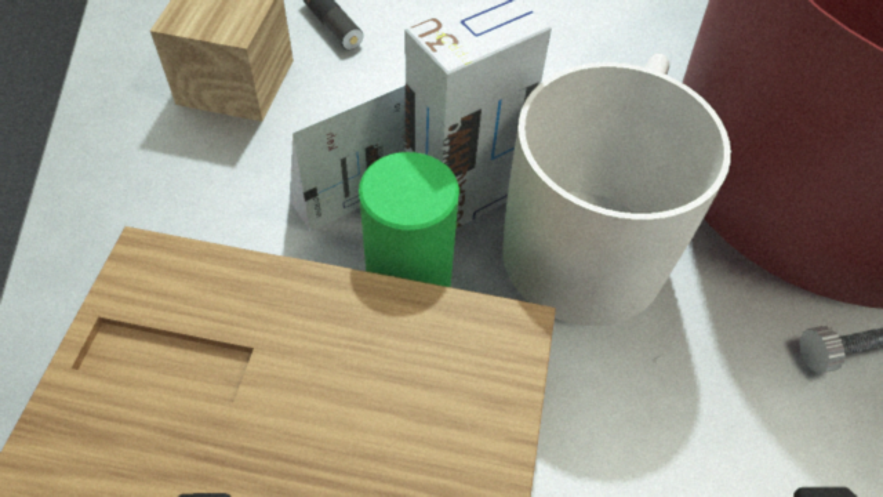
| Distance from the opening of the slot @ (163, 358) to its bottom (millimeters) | 5 mm |
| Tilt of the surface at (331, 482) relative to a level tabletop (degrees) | 0 degrees |
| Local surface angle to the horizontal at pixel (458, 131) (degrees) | 90 degrees |
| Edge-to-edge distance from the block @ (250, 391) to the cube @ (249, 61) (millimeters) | 103 mm |
